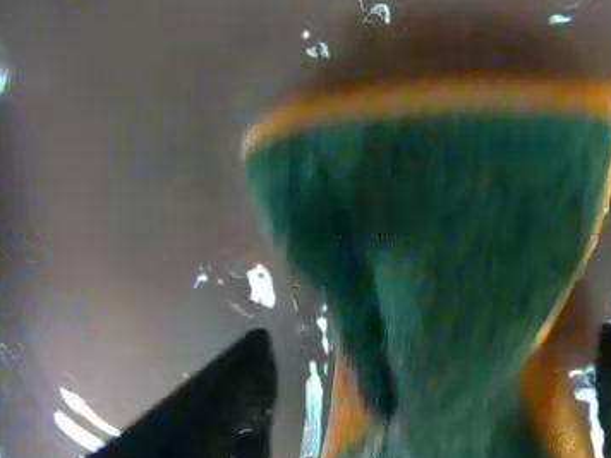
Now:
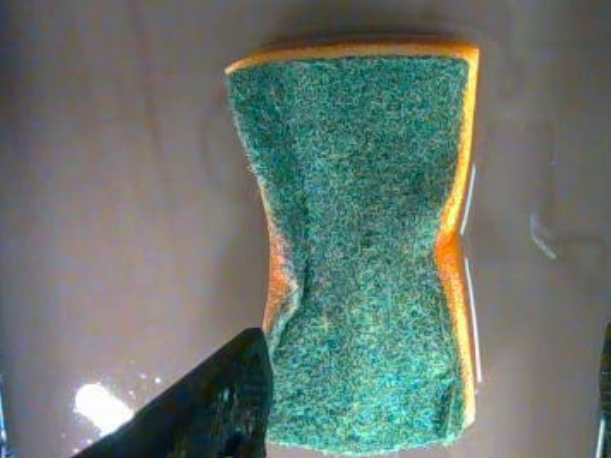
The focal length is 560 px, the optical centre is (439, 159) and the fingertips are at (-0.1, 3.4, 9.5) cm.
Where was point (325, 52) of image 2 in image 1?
[385, 104]
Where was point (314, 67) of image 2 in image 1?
[371, 131]
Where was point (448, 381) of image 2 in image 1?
out of view
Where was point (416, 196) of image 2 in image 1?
[524, 316]
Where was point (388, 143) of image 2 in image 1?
[488, 245]
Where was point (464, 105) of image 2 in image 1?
[602, 187]
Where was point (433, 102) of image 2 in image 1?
[558, 185]
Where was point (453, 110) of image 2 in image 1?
[588, 198]
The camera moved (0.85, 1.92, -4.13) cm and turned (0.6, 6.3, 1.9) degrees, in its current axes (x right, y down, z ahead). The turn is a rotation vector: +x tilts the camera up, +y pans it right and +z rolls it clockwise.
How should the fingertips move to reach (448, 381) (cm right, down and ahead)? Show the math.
Match in image 1: out of view, so can't triangulate
Depth ~ 13.3 cm
Right of the camera = (x - centre x) * depth / focal length = (448 - 439) * 13.3 / 560 = 0.2 cm
Down from the camera = (y - centre y) * depth / focal length = (381 - 159) * 13.3 / 560 = 5.3 cm
Offset = (right, down, depth) - fingertips = (0.2, 5.3, 13.3) - (-0.1, 3.4, 9.5) = (0.3, 1.9, 3.8) cm
Would closing now pinch that exact spot? no
